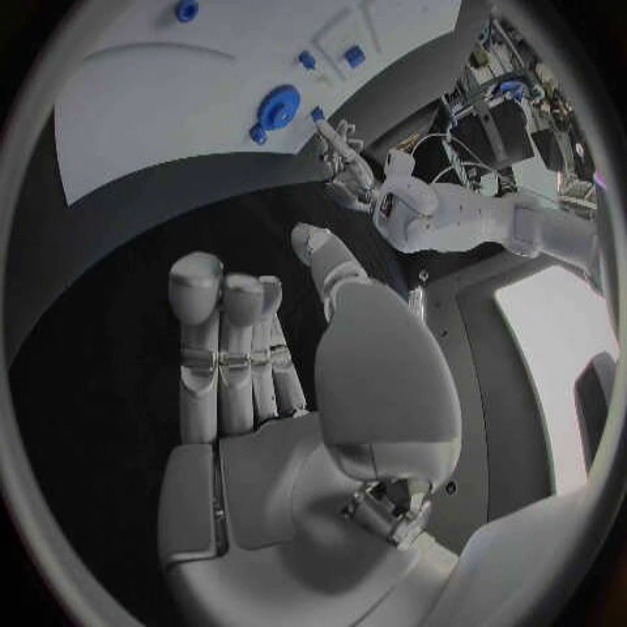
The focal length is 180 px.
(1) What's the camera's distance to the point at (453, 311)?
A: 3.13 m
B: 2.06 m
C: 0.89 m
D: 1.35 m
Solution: B: 2.06 m
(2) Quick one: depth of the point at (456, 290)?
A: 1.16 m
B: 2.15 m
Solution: B: 2.15 m
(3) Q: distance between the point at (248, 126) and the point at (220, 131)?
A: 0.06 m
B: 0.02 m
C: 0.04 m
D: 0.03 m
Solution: C: 0.04 m
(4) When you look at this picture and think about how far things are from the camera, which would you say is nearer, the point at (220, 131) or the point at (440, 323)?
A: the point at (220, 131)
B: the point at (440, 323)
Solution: A: the point at (220, 131)
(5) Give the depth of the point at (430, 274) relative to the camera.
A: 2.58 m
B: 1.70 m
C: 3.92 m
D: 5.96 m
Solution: A: 2.58 m
